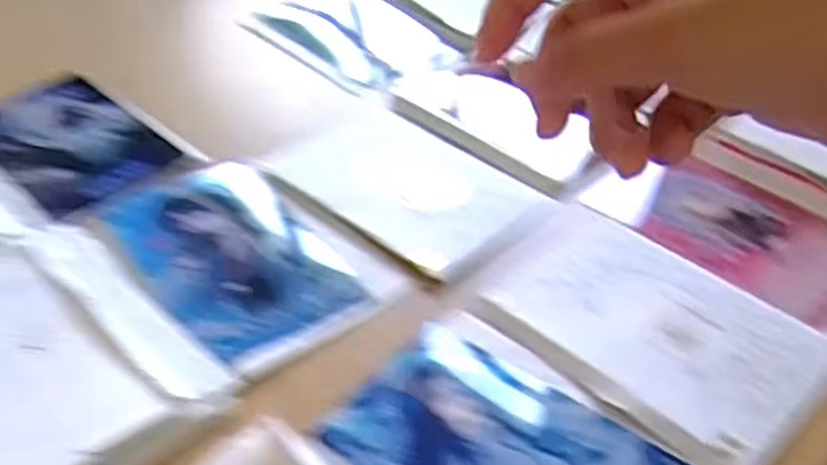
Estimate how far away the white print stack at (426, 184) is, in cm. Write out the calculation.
Edges: (261, 161), (554, 203)
True span: about 21.2 cm
Apparent span = sqrt((554 - 261)^2 + (203 - 161)^2) = 296 px
Focal length: about 830 px
Depth = focal length * true span / apparent span = 830 * 21.2 / 296 = 59.4 cm
